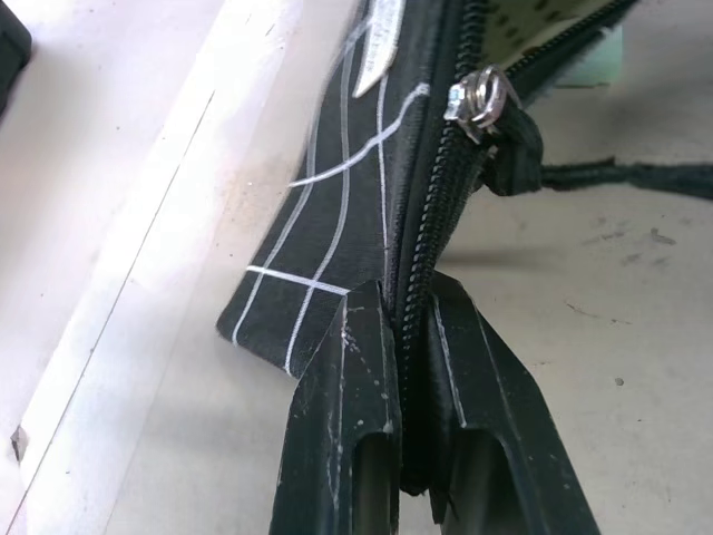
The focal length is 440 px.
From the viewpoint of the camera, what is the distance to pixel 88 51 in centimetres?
28.5

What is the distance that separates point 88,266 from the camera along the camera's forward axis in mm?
200

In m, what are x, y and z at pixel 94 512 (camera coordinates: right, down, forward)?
(-0.090, 0.084, 0.150)

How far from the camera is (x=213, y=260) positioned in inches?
7.30

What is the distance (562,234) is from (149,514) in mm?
168

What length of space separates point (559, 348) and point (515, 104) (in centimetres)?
9.1

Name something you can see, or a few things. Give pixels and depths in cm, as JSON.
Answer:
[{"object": "slider", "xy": [476, 97], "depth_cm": 6.7}]

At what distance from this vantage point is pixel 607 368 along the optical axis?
0.129m

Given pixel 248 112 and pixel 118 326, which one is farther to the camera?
pixel 248 112

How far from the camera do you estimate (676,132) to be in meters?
0.158

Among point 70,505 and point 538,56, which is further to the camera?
point 70,505

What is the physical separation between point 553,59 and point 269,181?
13.1 cm

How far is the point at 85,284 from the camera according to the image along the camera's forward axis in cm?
19.6

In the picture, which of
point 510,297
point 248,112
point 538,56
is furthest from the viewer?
point 248,112

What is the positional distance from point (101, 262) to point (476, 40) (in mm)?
189

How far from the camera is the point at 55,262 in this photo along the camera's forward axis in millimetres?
207

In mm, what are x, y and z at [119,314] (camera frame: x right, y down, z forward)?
(-99, 20, 184)

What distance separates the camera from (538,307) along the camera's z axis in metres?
0.141
